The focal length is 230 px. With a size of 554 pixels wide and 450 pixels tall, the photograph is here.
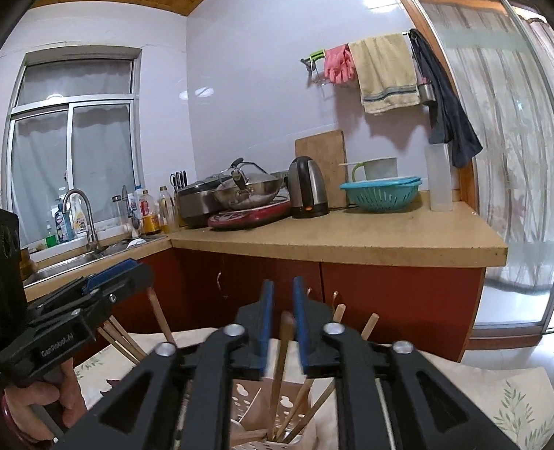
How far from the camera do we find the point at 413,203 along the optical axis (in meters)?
0.76

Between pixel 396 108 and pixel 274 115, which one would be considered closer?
pixel 396 108

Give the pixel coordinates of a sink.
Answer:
[78, 254]

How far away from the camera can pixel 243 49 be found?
1115 millimetres

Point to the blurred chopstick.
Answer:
[283, 350]

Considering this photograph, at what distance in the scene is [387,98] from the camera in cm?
68.5

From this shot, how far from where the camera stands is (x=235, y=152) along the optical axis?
4.396 feet

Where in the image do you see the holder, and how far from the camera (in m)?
[245,392], 0.210 m

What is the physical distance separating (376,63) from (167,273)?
124.6cm

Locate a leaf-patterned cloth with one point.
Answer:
[514, 397]

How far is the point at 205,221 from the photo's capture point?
1.05 m

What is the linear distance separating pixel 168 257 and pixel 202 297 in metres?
0.23

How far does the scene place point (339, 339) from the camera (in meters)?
0.07

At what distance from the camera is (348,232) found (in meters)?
0.53

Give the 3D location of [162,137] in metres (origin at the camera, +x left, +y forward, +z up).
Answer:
(0.843, 1.414, 0.649)

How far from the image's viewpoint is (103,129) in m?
1.21

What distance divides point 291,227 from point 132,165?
1402mm

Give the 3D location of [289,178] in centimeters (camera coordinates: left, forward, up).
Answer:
(-4.6, 84.1, 17.7)

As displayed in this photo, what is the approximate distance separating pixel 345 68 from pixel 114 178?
159.6 centimetres

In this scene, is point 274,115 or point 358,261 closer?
point 358,261

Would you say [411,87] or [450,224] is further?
[411,87]
